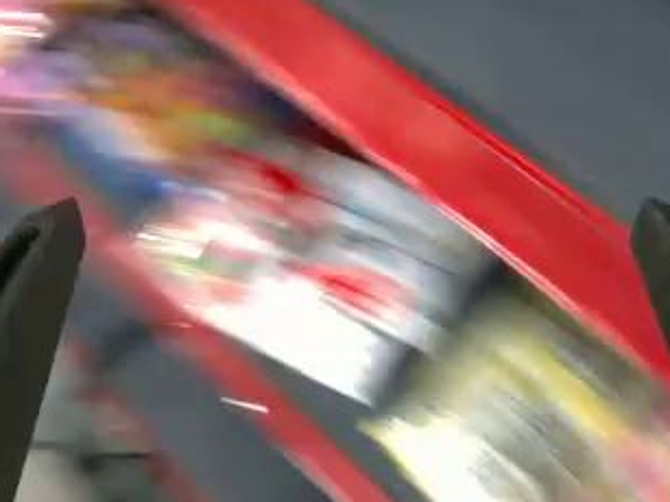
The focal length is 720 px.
(1) Tell me how far into the scene the point at (479,463) sits, measured from the camera. No need to be exact. Reply in plain English.
Solution: The range from the camera to the point at (479,463) is 568mm.
(2) What depth would a depth sensor at the camera report for the point at (276,359)? No need to be exact. Reply in plain English.
Solution: The camera sees the point at (276,359) at a depth of 637mm.
(3) How far off is the point at (546,487) from whoever took this picture? No need to be exact. Reply in plain English.
Solution: The camera is separated from the point at (546,487) by 552mm.
